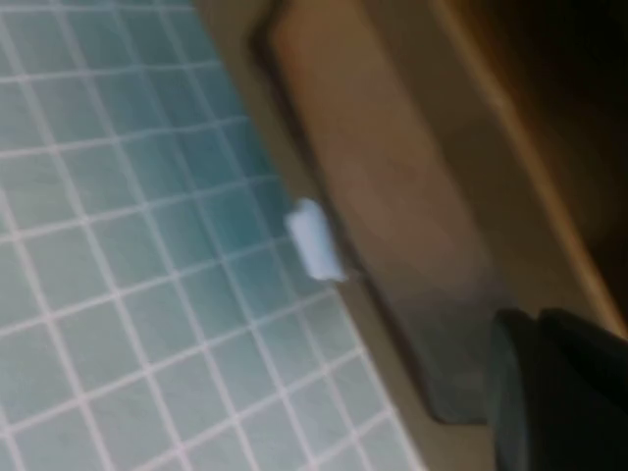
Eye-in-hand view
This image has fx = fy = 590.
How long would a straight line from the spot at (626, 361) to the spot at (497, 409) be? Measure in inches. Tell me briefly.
Roughly 1.1 in.

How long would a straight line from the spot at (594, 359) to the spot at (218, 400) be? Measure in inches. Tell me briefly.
Roughly 12.5 in.

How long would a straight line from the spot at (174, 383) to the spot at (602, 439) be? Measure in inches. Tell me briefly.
Roughly 13.2 in.

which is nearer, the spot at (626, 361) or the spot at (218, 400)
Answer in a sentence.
The spot at (626, 361) is nearer.

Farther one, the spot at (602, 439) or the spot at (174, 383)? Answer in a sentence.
That's the spot at (174, 383).

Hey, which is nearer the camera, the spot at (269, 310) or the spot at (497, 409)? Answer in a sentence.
The spot at (497, 409) sits closer.

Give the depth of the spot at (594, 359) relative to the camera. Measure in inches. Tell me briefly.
About 3.6 in.

